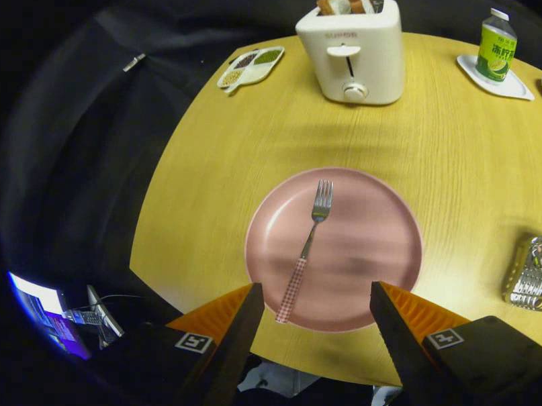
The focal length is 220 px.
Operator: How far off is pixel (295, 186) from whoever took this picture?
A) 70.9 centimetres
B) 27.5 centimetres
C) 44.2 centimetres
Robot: B)
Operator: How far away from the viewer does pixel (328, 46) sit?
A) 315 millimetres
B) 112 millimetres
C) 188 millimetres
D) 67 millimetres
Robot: C)
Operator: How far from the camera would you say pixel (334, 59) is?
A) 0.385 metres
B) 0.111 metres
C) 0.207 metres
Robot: C)
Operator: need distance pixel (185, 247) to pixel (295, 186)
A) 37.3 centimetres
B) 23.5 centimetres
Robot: B)
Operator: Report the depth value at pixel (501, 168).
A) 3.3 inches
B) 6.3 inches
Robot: B)
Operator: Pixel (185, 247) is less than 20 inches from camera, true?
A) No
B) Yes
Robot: B)
